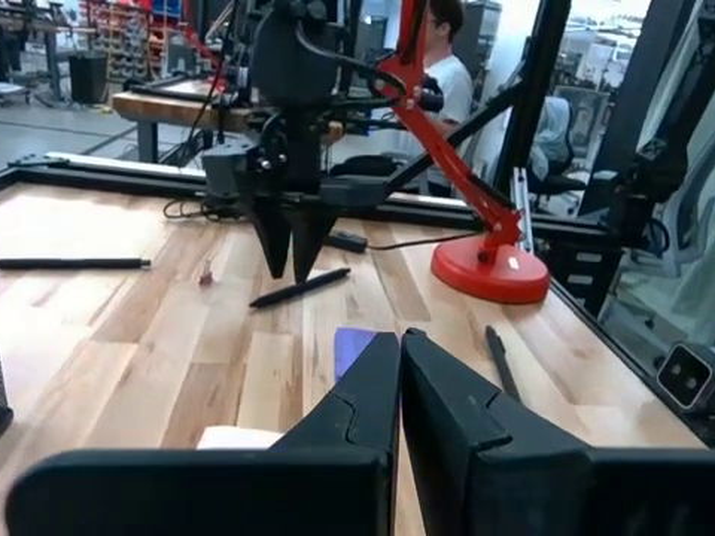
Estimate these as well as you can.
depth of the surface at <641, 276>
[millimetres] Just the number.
2684

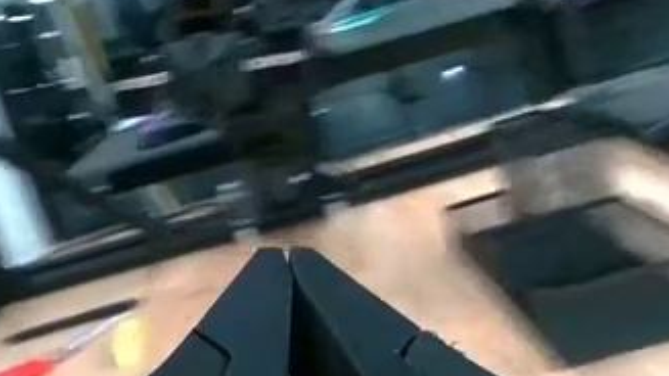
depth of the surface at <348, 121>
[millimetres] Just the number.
3791

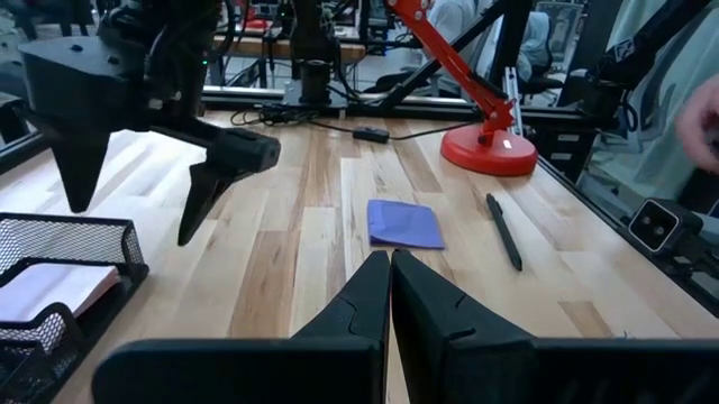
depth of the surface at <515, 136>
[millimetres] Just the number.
598

